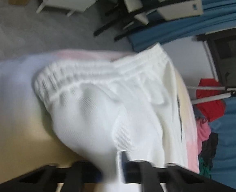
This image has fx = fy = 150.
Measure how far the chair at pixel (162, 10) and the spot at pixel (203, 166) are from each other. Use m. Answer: About 1.54 m
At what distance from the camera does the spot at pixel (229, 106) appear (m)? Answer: About 1.43 m
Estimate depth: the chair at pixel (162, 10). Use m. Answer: About 1.07 m
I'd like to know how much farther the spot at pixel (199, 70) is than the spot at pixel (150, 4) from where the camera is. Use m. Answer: About 0.59 m
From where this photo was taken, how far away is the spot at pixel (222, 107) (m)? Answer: About 1.26 m
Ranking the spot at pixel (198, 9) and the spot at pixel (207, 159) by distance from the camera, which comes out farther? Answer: The spot at pixel (207, 159)
